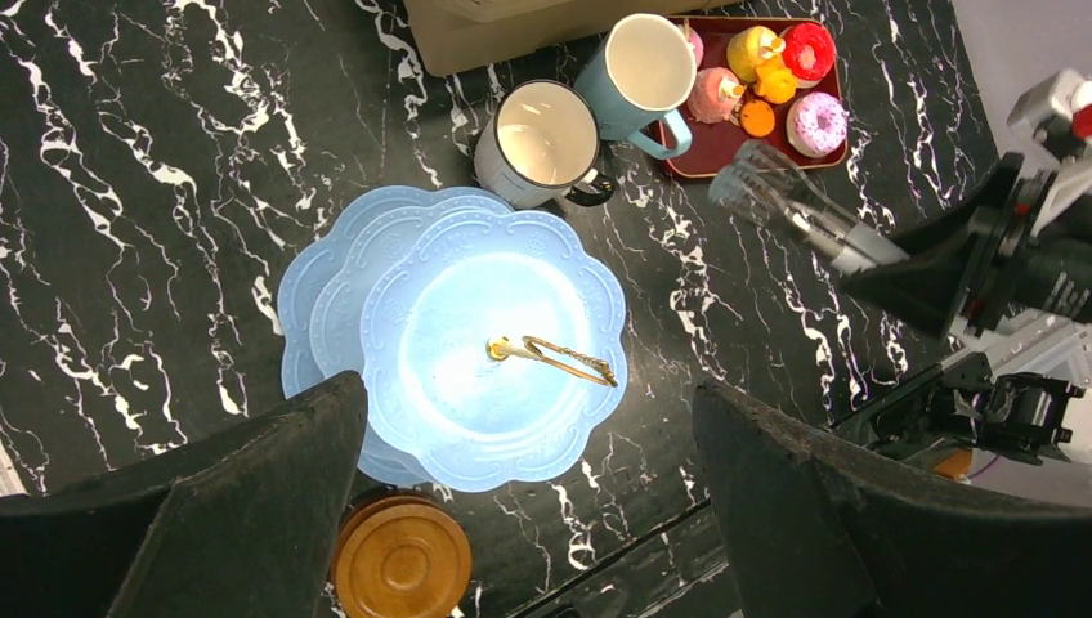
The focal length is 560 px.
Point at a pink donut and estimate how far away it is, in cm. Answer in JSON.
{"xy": [817, 122], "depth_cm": 60.4}
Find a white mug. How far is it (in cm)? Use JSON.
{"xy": [536, 151], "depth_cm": 44.0}
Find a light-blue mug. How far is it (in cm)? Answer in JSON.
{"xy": [635, 83], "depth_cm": 45.5}
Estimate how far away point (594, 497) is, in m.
0.549
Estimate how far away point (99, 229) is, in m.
0.431
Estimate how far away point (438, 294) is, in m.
0.297
